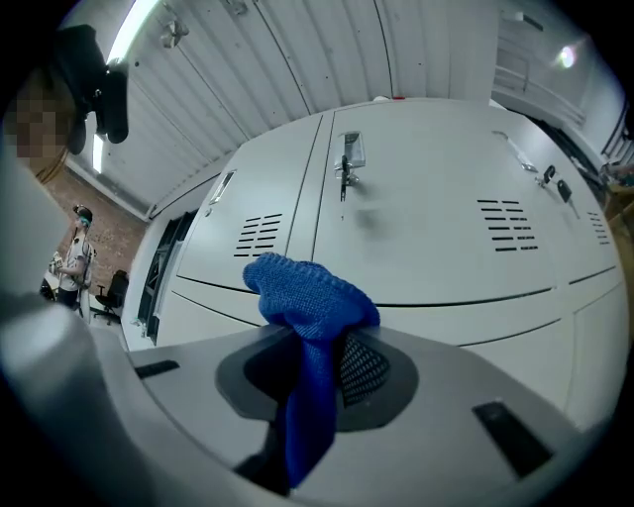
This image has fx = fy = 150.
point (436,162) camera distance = 14.3 centimetres.
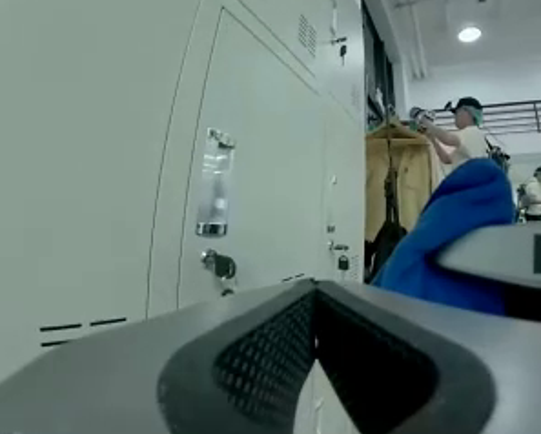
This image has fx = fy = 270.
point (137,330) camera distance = 7.9 centimetres.
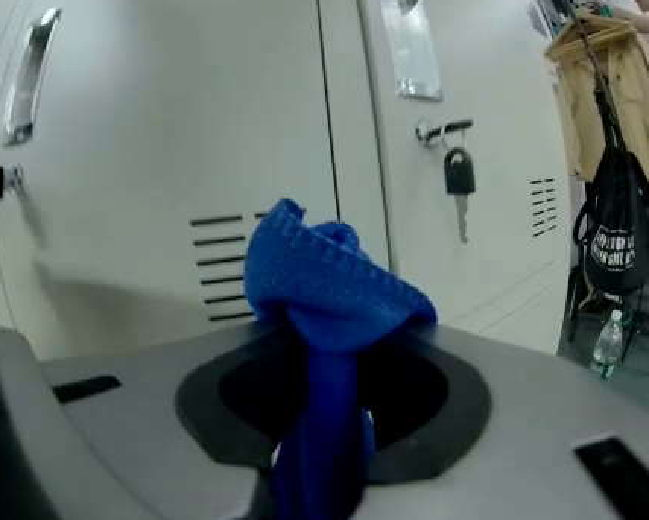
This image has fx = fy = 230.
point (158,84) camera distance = 9.1 centimetres.
